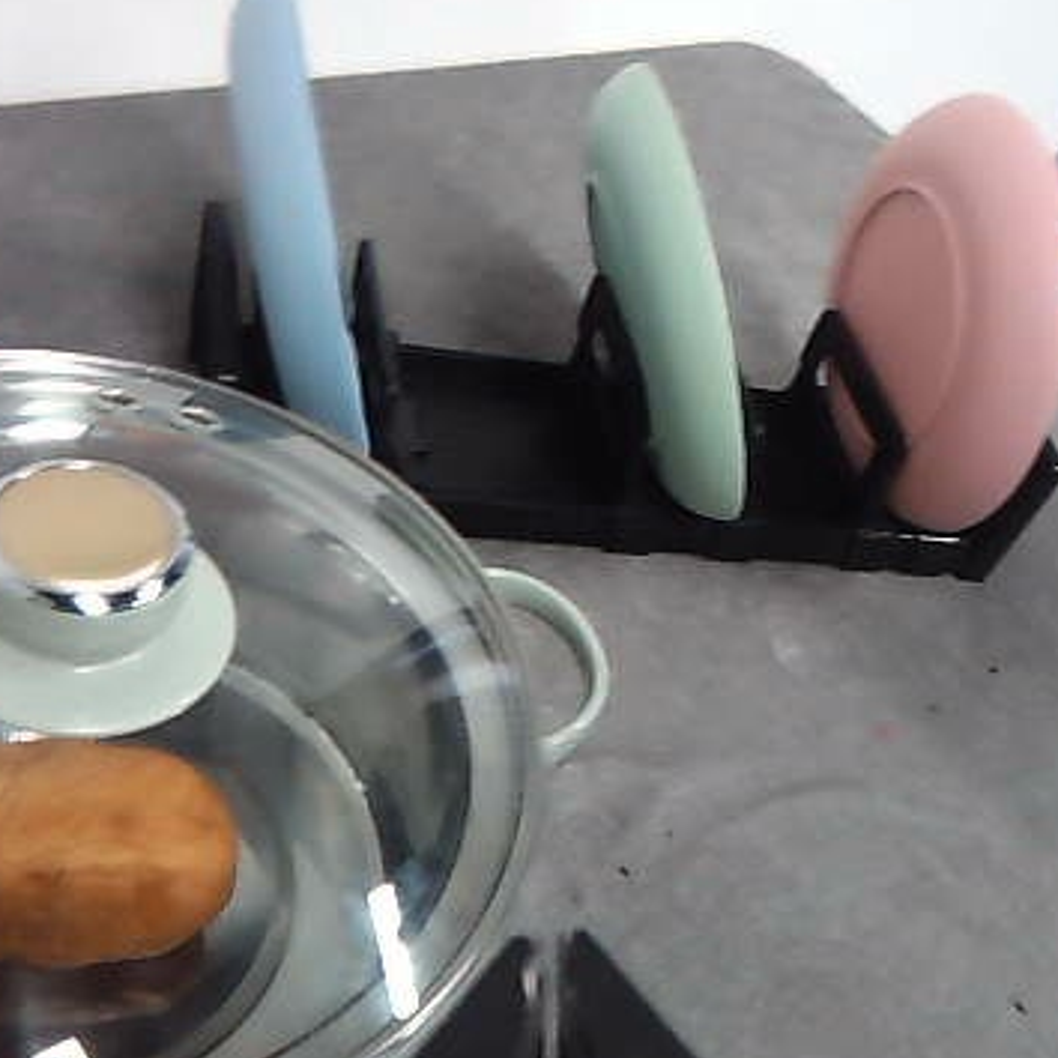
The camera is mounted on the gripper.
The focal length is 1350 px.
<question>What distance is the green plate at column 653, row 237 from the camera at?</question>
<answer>The camera is 52.9 cm from the green plate at column 653, row 237.</answer>
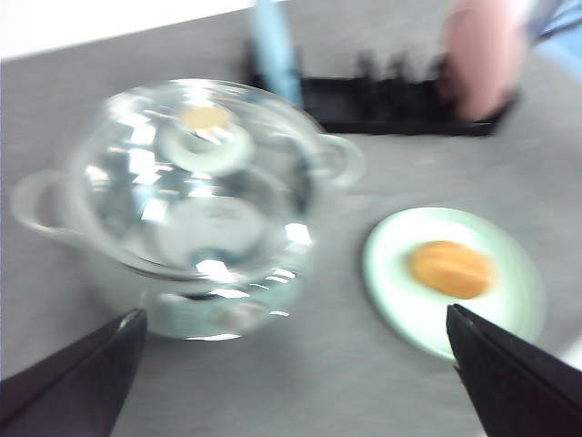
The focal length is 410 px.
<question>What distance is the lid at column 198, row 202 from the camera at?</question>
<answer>The camera is 48.3 cm from the lid at column 198, row 202.</answer>
